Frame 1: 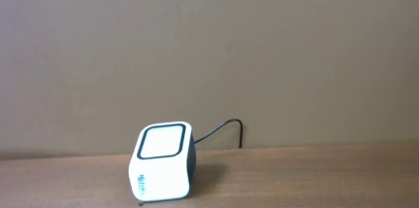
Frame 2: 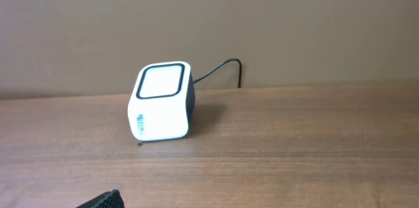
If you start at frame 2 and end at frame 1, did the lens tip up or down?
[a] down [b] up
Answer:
[b]
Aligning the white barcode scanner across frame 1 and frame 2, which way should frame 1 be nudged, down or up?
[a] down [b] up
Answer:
[b]
